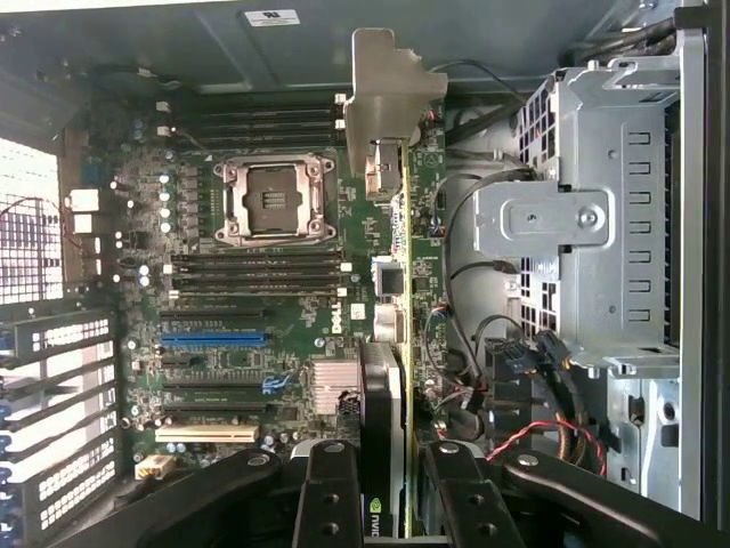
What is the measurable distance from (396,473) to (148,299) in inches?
13.06

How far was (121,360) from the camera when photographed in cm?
39.3

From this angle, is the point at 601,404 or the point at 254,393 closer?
the point at 601,404

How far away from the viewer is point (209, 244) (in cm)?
38.3

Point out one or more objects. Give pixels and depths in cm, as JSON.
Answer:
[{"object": "gpu", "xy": [388, 400], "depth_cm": 12.4}, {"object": "motherboard", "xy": [275, 285], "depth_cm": 38.0}]

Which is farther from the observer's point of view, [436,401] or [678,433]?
[436,401]

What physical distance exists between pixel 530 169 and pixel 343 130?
0.494ft

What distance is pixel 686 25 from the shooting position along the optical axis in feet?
0.724

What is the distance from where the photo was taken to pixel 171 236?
384mm

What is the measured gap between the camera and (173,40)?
296mm

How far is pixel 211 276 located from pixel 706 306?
0.340 m

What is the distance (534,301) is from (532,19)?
0.192m

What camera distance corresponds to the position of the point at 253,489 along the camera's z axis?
9.1 centimetres

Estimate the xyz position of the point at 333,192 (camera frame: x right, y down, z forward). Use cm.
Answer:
(-2.5, -7.2, 37.6)

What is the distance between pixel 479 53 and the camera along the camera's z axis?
0.317 metres

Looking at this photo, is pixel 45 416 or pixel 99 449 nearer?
pixel 45 416

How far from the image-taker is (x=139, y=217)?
1.264 ft

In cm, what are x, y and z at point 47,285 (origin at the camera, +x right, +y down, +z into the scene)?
(-24.0, 0.5, 33.6)
